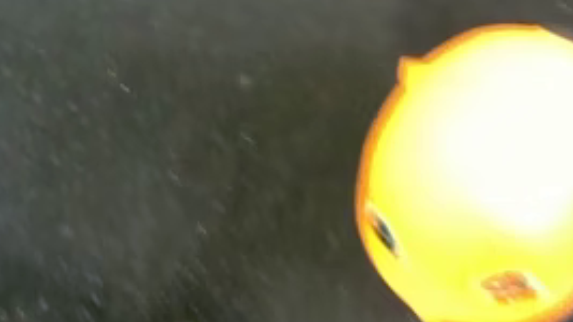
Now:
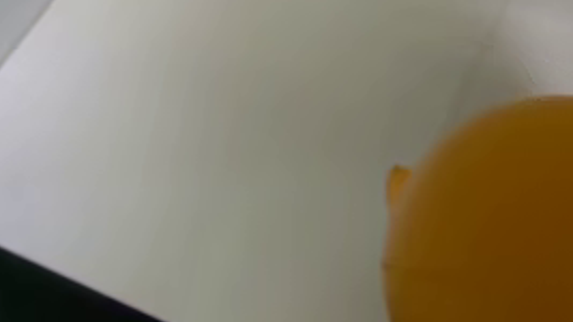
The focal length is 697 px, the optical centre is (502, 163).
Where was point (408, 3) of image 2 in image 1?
out of view
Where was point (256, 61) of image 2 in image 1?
out of view
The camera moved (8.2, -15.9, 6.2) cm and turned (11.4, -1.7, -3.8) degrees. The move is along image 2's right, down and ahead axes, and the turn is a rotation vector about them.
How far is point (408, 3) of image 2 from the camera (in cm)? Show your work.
In image 1: out of view, so can't triangulate
Depth: about 24.5 cm
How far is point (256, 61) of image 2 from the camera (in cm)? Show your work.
In image 1: out of view, so can't triangulate
Depth: about 24.0 cm
